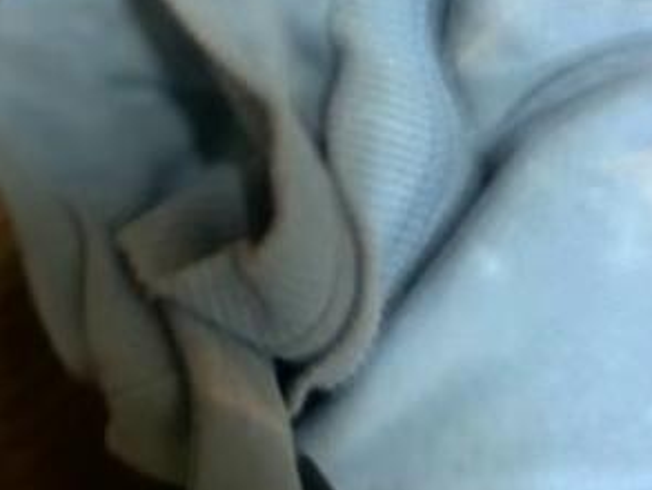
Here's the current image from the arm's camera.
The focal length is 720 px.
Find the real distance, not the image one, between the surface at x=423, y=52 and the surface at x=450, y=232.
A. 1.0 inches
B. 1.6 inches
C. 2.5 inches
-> A
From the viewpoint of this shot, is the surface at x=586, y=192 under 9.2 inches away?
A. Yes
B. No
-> A
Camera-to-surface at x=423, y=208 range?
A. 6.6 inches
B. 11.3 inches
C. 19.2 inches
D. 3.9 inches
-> D
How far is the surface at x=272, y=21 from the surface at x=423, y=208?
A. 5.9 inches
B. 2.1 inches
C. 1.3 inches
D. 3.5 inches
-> C
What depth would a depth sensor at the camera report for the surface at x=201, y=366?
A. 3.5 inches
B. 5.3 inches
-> A
